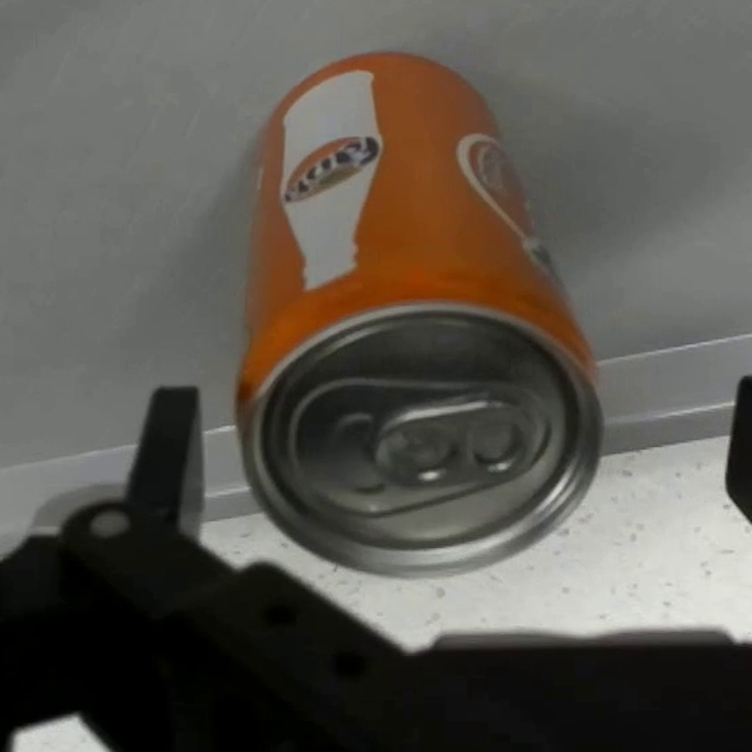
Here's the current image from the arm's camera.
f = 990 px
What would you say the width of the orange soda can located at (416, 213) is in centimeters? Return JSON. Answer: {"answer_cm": 4.8}
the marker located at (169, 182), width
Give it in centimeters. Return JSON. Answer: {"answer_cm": null}
